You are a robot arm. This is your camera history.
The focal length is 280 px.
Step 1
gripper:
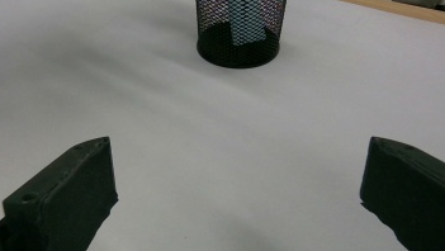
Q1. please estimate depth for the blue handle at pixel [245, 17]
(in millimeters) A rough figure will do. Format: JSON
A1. {"estimate_mm": 226}

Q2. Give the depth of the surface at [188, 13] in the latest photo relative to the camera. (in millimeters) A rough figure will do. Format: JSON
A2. {"estimate_mm": 340}

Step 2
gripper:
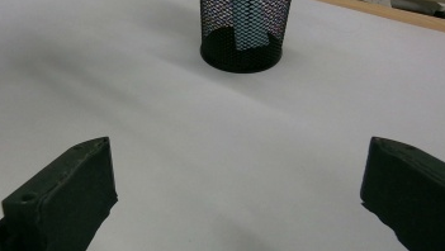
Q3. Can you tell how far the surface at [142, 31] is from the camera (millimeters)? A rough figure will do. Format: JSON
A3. {"estimate_mm": 318}

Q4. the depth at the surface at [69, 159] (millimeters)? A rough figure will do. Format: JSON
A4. {"estimate_mm": 73}

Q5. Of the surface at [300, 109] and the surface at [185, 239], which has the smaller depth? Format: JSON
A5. {"estimate": "surface at [185, 239]"}

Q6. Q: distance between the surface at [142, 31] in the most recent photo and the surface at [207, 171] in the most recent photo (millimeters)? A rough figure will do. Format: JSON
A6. {"estimate_mm": 213}

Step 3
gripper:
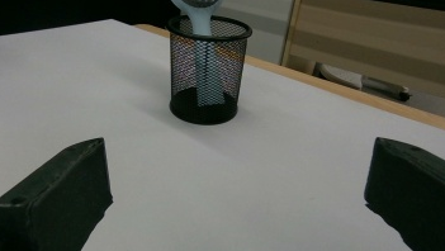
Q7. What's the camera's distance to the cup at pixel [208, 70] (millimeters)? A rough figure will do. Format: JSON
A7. {"estimate_mm": 274}

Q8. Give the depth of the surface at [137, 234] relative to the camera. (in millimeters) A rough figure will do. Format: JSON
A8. {"estimate_mm": 183}

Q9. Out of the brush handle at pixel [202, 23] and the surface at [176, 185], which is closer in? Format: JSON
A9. {"estimate": "surface at [176, 185]"}

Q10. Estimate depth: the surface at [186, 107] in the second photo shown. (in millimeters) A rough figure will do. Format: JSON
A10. {"estimate_mm": 224}

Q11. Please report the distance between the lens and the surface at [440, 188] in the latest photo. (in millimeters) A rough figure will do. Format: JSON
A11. {"estimate_mm": 69}

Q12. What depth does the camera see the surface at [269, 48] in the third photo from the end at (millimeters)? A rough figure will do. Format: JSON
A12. {"estimate_mm": 256}

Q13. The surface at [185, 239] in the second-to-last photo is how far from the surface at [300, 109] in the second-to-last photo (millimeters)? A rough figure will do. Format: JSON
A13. {"estimate_mm": 134}

